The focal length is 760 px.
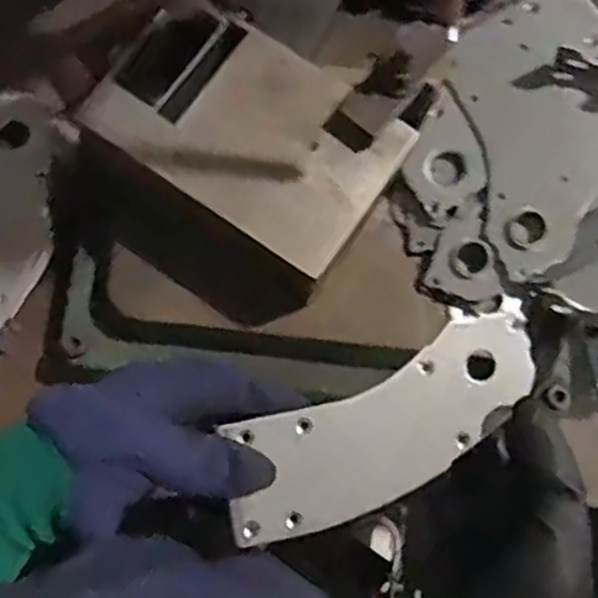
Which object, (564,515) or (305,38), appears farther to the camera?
(305,38)

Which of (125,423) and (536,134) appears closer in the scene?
(125,423)

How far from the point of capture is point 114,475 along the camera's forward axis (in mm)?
348

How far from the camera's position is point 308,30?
0.54m

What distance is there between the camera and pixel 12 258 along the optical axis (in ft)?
1.77

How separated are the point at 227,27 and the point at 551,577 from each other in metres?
0.36

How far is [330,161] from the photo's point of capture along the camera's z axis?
0.47 m

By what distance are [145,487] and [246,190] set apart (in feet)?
0.64

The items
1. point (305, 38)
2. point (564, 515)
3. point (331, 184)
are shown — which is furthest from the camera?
point (305, 38)

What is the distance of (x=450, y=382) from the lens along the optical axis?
39.5 centimetres

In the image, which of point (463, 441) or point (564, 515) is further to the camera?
point (463, 441)

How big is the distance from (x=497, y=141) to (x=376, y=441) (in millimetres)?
236

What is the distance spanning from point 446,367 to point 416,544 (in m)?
0.10

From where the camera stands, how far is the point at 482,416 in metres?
0.40

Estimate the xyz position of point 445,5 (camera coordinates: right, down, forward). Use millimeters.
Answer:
(65, -130, 336)

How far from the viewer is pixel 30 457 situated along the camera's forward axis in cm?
36.6

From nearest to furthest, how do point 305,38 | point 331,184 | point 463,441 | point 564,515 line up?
point 564,515
point 463,441
point 331,184
point 305,38

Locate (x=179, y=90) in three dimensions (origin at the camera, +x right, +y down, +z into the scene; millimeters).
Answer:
(-76, -133, 483)

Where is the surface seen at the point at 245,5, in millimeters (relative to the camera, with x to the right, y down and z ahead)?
(-35, -193, 495)

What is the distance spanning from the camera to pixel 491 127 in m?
0.52

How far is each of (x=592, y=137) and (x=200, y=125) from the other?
25.2 cm

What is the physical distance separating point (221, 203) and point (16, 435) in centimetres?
18.3

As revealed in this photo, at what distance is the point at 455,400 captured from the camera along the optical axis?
39.4cm
